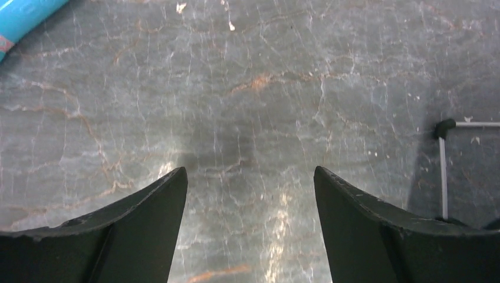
Q: How much reach is still needed along the approach axis to get level with the blue marker?
Options: 1.8 inches | 4.1 inches | 2.7 inches
A: 4.1 inches
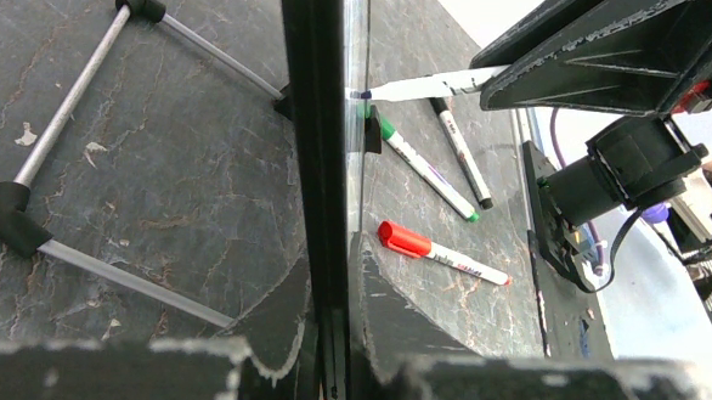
Q: How much reach is still needed along the approach axis to get level with the marker at (400, 238)?
Options: 18.1 inches | 39.6 inches | 8.3 inches | 3.8 inches
A: 3.8 inches
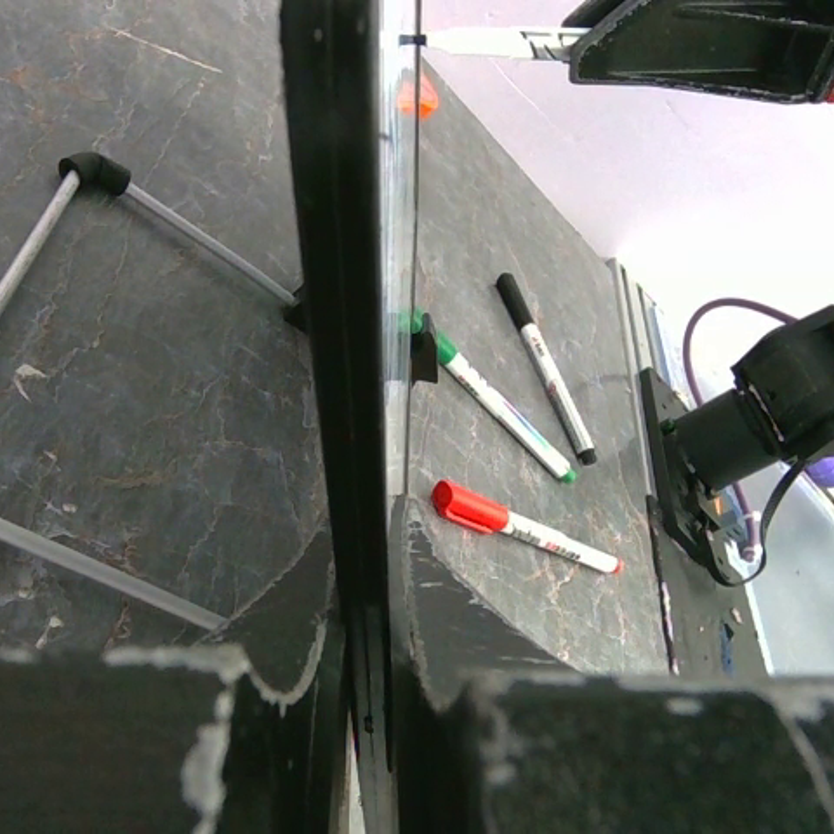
Q: How much reach is still needed along the approach axis to get level with the marker at (508, 287)?
Options: 6.1 inches | 4.4 inches | 12.1 inches | 8.6 inches
A: 12.1 inches
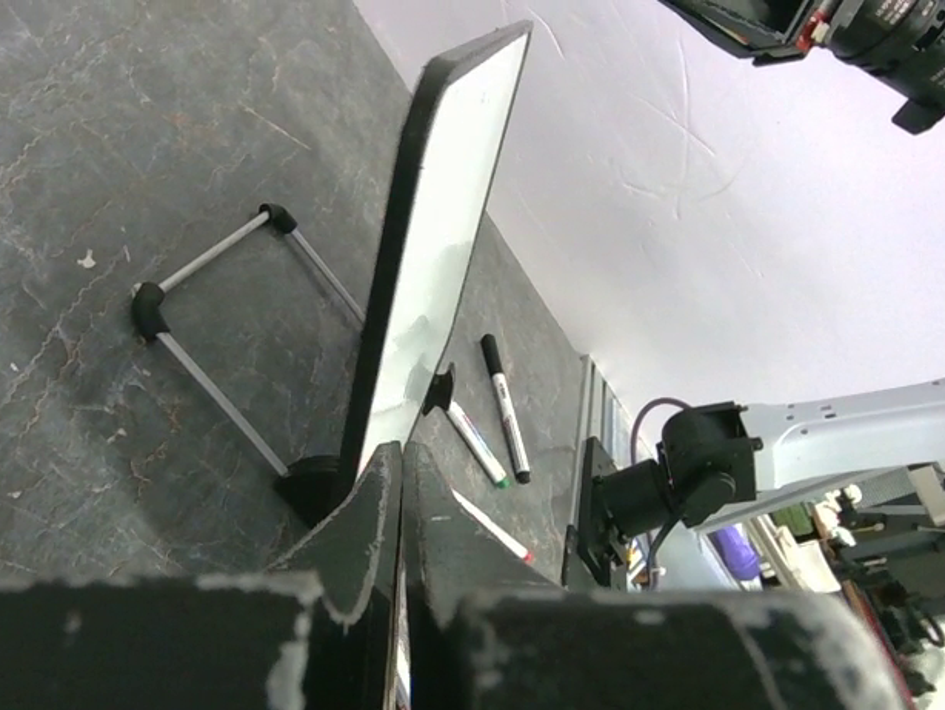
Q: How much reach is still needed along the approach axis to get level with the marker at (490, 339)?
Options: 12.5 inches | 18.4 inches | 27.0 inches
A: 12.5 inches
